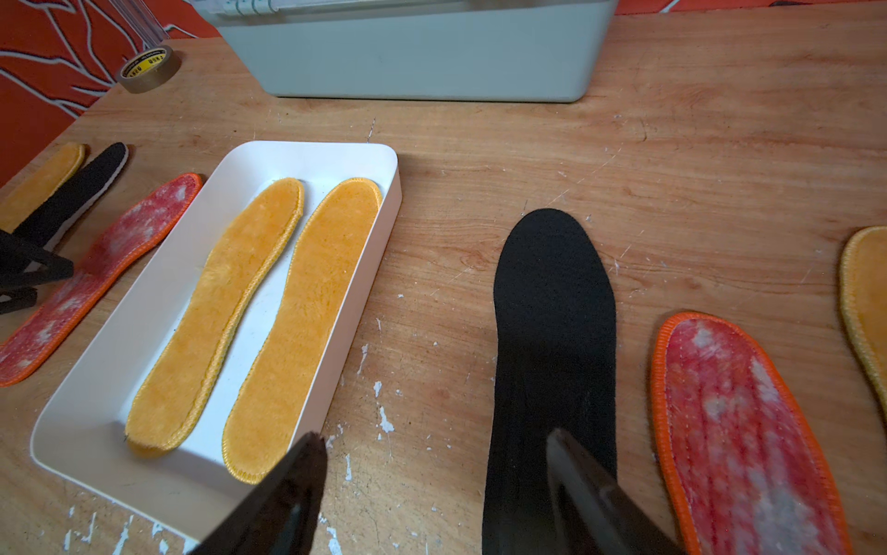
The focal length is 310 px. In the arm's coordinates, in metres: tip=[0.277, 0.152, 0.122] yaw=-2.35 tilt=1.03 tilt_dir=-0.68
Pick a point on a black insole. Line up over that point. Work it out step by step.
Black insole: pixel (552, 311)
Where the gripper would land: (466, 463)
Error right in the image ≈ 0.065 m
Error up in the image ≈ 0.085 m
Image right, in the arm's axes = (cos(yaw), sin(yaw)) = (cos(-2.35), sin(-2.35)) = (-0.703, -0.711)
Image up, in the arm's axes = (-sin(yaw), cos(yaw)) = (0.711, -0.703)
Move = error right × image right + error up × image up = 0.065 × (-0.703, -0.711) + 0.085 × (0.711, -0.703) = (0.015, -0.106) m
Target = tip + move = (0.277, 0.152) + (0.015, -0.106) = (0.292, 0.046) m
Length of the move = √(0.015² + (-0.106)²) = 0.107 m
Already lined up (within 0.02 m)? 0.107 ≥ 0.02, so no
